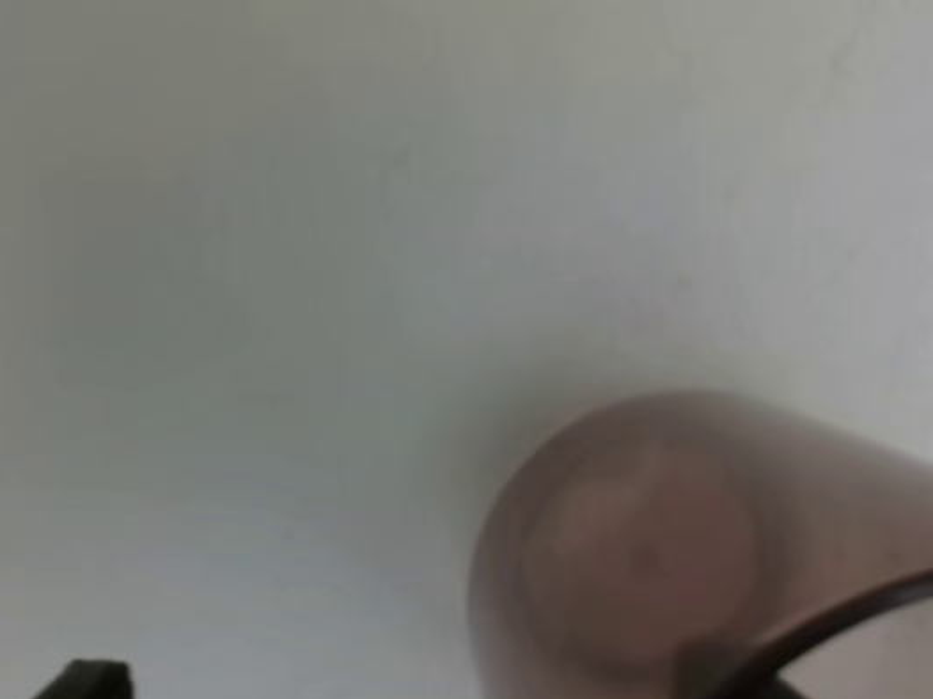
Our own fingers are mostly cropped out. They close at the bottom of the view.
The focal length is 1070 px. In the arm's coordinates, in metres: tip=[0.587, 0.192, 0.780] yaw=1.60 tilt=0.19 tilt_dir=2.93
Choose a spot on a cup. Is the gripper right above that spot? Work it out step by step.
Cup: pixel (650, 568)
Going straight down, the gripper lands at: (378, 550)
Error right in the picture ≈ 0.041 m
Error up in the picture ≈ 0.001 m
Picture right, in the arm's axes = (cos(yaw), sin(yaw)) = (cos(1.60), sin(1.60)) = (-0.029, 1.000)
Picture up, in the arm's axes = (-sin(yaw), cos(yaw)) = (-1.000, -0.029)
Move = error right × picture right + error up × picture up = 0.041 × (-0.029, 1.000) + 0.001 × (-1.000, -0.029) = (-0.002, 0.041) m
Target = tip + move = (0.587, 0.192) + (-0.002, 0.041) = (0.585, 0.233) m
Distance to move = √((-0.002)² + 0.041²) = 0.041 m
Lined up (within 0.02 m)? 0.041 ≥ 0.02, so no
